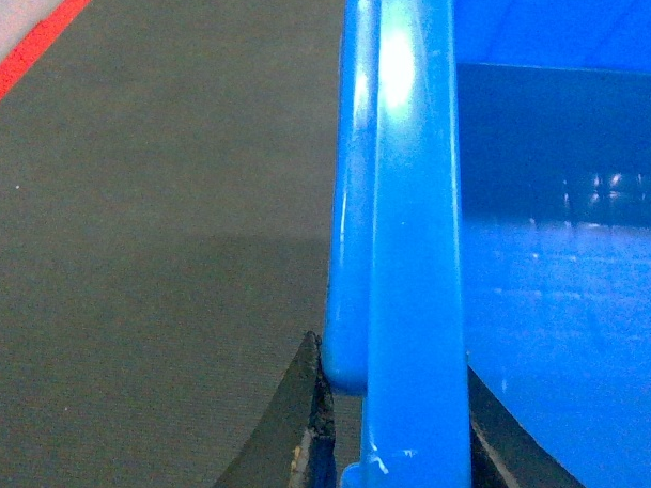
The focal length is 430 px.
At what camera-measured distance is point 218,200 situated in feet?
1.42

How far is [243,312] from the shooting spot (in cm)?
35.1

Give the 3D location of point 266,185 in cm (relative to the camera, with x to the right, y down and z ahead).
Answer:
(-6.0, -6.0, 44.6)

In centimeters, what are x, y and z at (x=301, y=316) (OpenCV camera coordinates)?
(-1.9, 5.9, 34.9)

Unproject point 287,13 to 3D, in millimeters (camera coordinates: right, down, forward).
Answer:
(-54, -324, 611)

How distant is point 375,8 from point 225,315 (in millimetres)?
296

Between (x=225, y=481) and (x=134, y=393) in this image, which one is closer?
(x=225, y=481)

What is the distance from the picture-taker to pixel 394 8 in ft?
0.29

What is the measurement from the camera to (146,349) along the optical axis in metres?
0.33

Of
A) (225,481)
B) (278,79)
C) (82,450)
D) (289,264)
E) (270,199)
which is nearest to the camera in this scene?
(225,481)

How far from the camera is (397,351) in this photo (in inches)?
2.56

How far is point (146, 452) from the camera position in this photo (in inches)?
11.28

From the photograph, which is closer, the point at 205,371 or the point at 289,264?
the point at 205,371

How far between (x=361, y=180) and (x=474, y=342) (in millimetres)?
175

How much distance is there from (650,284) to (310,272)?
241 millimetres

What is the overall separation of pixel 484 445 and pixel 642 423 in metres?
0.20

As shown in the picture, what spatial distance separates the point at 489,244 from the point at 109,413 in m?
0.28

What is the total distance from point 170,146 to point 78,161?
9.4cm

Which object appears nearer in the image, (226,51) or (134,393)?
(134,393)

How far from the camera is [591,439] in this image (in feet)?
0.67

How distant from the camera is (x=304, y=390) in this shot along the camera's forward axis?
7.8 cm

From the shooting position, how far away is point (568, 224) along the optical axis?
0.25 m

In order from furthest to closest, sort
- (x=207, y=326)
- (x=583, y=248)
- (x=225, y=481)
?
1. (x=207, y=326)
2. (x=583, y=248)
3. (x=225, y=481)
